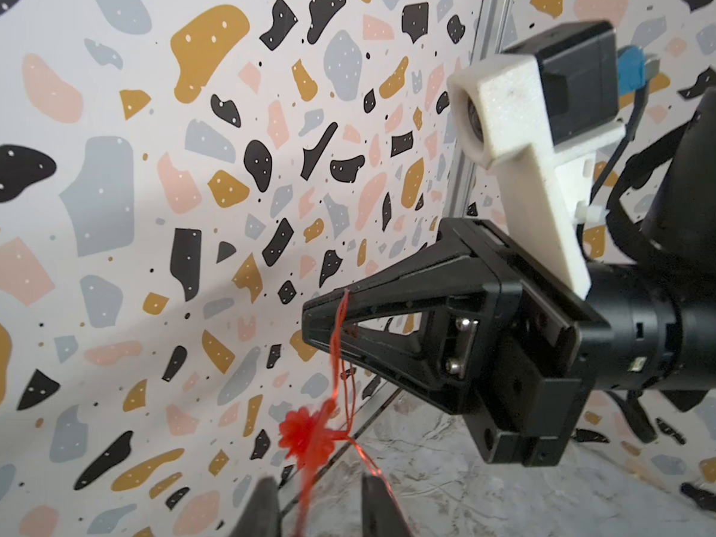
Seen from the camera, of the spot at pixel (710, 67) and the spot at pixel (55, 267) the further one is the spot at pixel (710, 67).
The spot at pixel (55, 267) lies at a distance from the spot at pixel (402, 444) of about 504mm.
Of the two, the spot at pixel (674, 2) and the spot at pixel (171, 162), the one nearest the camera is the spot at pixel (171, 162).
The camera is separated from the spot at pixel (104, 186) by 241mm.
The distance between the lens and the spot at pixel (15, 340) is 225mm.
